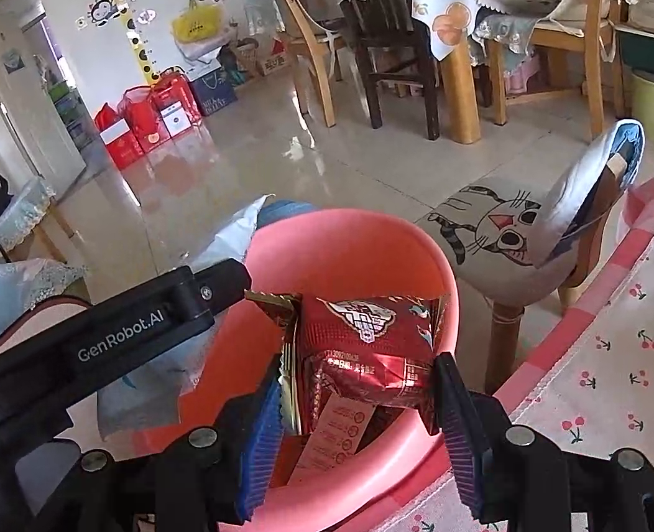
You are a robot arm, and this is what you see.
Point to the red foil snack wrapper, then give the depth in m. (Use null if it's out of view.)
(x=364, y=353), 0.107 meters
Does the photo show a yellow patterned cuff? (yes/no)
No
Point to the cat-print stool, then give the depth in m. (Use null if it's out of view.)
(x=513, y=235), 0.534 meters
